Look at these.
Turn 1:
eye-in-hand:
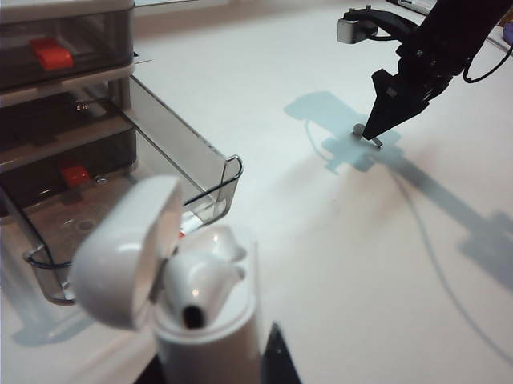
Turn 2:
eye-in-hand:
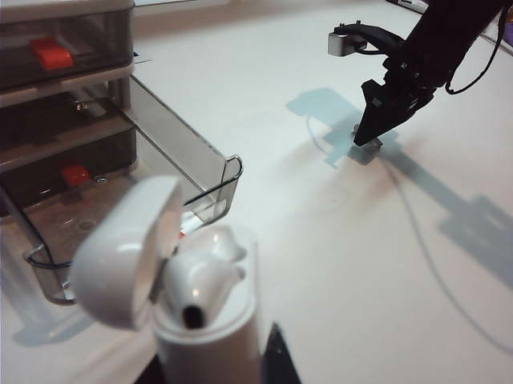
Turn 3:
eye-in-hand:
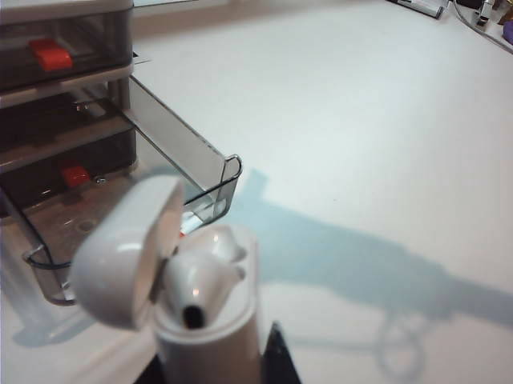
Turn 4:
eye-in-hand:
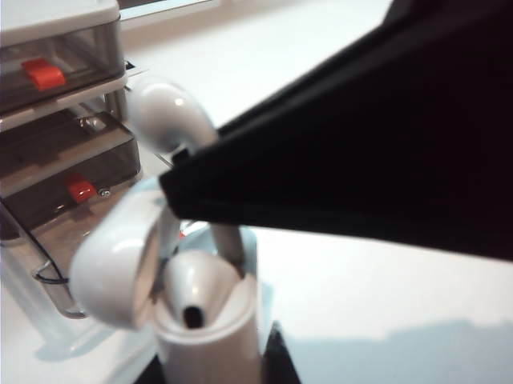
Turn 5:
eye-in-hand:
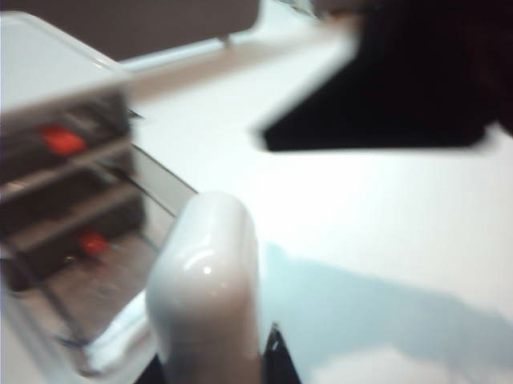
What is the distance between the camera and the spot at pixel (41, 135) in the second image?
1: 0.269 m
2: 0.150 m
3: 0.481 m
1
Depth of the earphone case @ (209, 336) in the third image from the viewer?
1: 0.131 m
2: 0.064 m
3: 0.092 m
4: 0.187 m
2
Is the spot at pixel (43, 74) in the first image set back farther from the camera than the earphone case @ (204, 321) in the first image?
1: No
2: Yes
2
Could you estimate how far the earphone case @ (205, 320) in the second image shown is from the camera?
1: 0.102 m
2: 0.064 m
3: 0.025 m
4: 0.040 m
2
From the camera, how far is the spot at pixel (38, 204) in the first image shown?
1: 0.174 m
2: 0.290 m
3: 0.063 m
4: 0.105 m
2
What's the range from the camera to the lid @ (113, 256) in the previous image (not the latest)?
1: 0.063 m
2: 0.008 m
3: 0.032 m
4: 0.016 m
1
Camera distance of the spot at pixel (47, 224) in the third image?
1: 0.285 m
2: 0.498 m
1
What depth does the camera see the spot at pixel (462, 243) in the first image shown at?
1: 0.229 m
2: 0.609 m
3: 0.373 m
3
